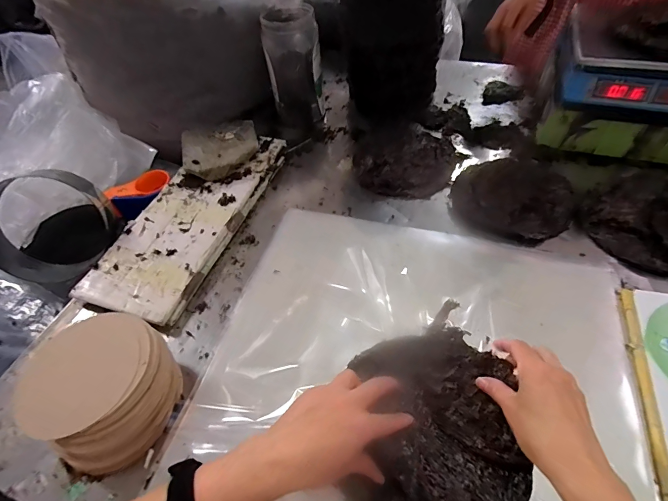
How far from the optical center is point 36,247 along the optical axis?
724 mm

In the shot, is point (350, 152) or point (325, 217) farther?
point (350, 152)

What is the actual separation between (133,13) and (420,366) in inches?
32.37

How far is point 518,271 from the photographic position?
573 mm

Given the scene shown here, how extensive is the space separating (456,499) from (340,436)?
0.128 metres

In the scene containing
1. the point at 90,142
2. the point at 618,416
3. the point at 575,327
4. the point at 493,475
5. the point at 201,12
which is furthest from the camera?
the point at 90,142

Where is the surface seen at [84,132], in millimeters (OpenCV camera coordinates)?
(-607, -286, 886)

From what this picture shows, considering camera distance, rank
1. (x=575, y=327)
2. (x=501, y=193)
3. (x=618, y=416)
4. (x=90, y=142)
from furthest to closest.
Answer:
(x=90, y=142) > (x=501, y=193) > (x=575, y=327) > (x=618, y=416)

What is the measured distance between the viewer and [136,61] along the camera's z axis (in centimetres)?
80.3

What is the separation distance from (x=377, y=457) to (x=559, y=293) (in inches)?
14.53

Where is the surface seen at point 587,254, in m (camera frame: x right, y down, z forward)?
(0.401, 0.007, 0.577)

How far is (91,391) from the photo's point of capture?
0.477m

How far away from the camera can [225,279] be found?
1.988 ft

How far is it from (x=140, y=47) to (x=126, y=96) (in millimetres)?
161

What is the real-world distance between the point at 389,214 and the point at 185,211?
0.379 m

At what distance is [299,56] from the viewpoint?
29.86 inches

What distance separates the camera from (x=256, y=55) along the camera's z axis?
32.91 inches

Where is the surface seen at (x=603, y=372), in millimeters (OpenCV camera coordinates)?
(342, 156, 463)

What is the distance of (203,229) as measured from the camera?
2.116ft

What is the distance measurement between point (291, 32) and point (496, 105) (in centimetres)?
50.6

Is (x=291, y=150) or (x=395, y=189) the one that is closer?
(x=395, y=189)

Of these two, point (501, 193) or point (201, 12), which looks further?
point (201, 12)

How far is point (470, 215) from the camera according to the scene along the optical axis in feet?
2.090
